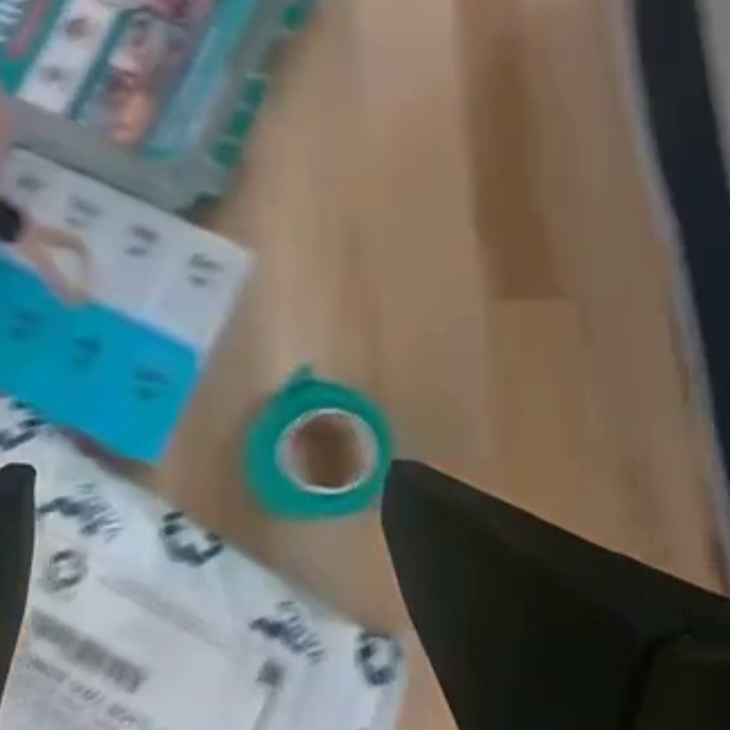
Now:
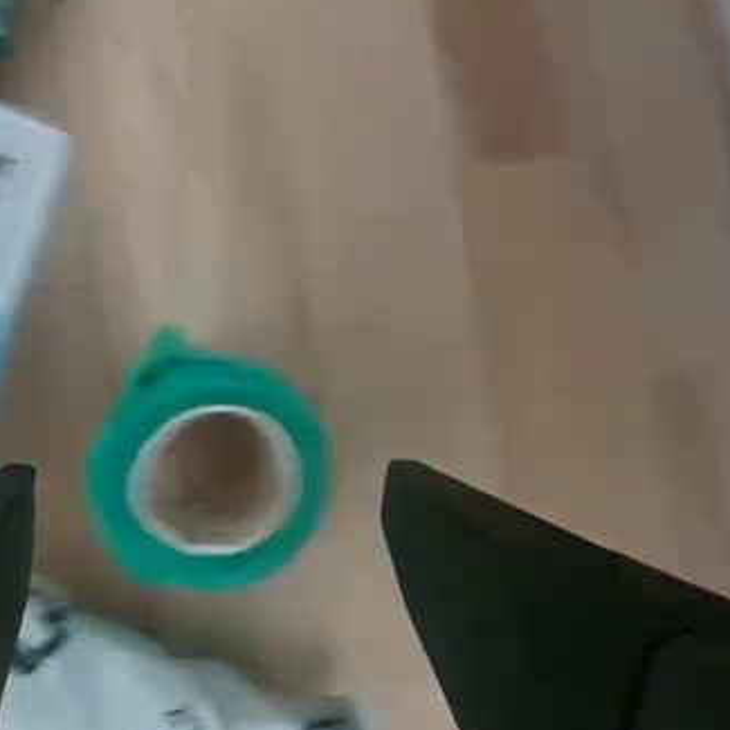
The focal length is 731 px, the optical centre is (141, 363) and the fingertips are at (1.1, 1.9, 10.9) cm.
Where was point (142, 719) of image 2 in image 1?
[264, 604]
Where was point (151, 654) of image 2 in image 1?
[267, 570]
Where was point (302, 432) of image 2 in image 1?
[380, 429]
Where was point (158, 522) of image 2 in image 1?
[291, 471]
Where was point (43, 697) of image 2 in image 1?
[206, 579]
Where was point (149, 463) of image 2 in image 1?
[288, 438]
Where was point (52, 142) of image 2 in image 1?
[243, 257]
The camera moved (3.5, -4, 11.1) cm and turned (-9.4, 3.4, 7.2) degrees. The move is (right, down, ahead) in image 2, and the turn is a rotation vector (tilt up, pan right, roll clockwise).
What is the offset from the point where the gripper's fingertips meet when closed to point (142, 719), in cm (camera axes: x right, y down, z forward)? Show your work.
Match in image 1: (264, 604)
Lens distortion: small
Without the rotation = (264, 604) rotated by (9.4, -3.4, -7.2) degrees = (237, 462)
Disparity in y = 462 - 719 = -257 px
Pixels from centre = 462 - 363 = 99 px
Depth = (focal length * move down - pixels from centre * move ahead) / disparity = (731 * (-4) - 99 * 11.1) / (-257) = (-2924 - 1098.9) / (-257) = -4022.9 / (-257) = 15.7 cm
Right of the camera = (x - centre x) * depth / focal length = (142 - 141) * 15.7 / 731 = 0.0 cm
Down from the camera = (y - centre y) * depth / focal length = (719 - 363) * 15.7 / 731 = 7.6 cm
Offset = (right, down, depth) - fingertips = (0.0, 7.6, 15.7) - (1.1, 1.9, 10.9) = (-1.1, 5.7, 4.8) cm
Between the fingers? no
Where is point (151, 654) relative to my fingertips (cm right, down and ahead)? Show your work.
Match in image 1: (267, 570)
Lens distortion: small
Without the rotation = (267, 570) rotated by (9.4, -3.4, -7.2) degrees = (236, 430)
Disparity in y = 430 - 654 = -224 px
Pixels from centre = 430 - 363 = 67 px
Depth = (focal length * move down - pixels from centre * move ahead) / disparity = (731 * (-4) - 67 * 11.1) / (-224) = (-2924 - 743.7) / (-224) = -3667.7 / (-224) = 16.4 cm
Right of the camera = (x - centre x) * depth / focal length = (151 - 141) * 16.4 / 731 = 0.2 cm
Down from the camera = (y - centre y) * depth / focal length = (654 - 363) * 16.4 / 731 = 6.5 cm
Offset = (right, down, depth) - fingertips = (0.2, 6.5, 16.4) - (1.1, 1.9, 10.9) = (-0.9, 4.6, 5.5) cm
Between the fingers? no
